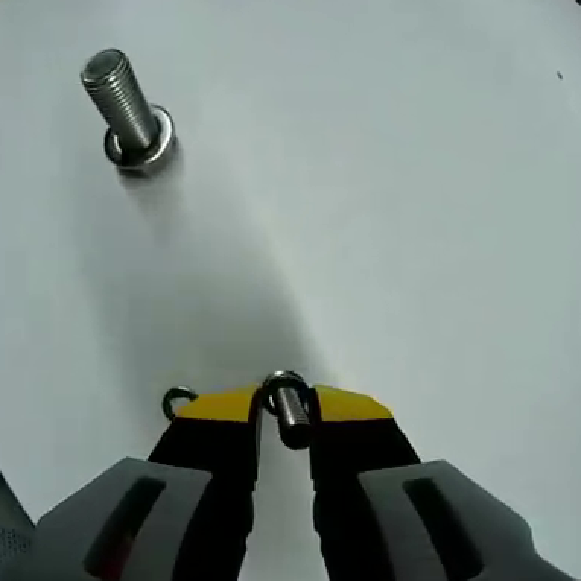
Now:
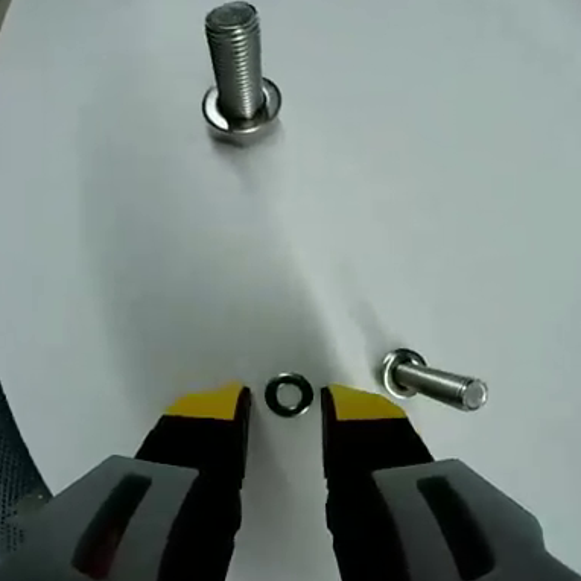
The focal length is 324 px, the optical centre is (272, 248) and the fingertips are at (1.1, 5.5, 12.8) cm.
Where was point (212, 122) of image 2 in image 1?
[112, 156]
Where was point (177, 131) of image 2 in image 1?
[97, 160]
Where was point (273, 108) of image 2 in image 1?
[163, 140]
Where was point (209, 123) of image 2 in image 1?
[109, 158]
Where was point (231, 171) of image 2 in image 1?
[139, 200]
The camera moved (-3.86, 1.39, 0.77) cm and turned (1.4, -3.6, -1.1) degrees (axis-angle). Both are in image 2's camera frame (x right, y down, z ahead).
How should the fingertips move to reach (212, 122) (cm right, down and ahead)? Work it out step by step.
Match in image 1: (112, 156)
Lens distortion: too large to triangulate
Depth by eye ≈ 13.5 cm
Right of the camera ≈ -2.7 cm
Down from the camera ≈ -5.6 cm
From the fingertips = (right, down, depth) - fingertips = (-2.7, -5.6, 13.5) - (1.1, 5.5, 12.8) = (-3.8, -11.1, 0.7) cm
Between the fingers? no
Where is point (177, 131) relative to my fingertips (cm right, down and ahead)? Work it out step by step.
Match in image 1: (97, 160)
Lens distortion: too large to triangulate
Depth by eye ≈ 14.9 cm
Right of the camera ≈ -4.7 cm
Down from the camera ≈ -5.8 cm
From the fingertips = (right, down, depth) - fingertips = (-4.7, -5.8, 14.9) - (1.1, 5.5, 12.8) = (-5.8, -11.3, 2.1) cm
Between the fingers? no
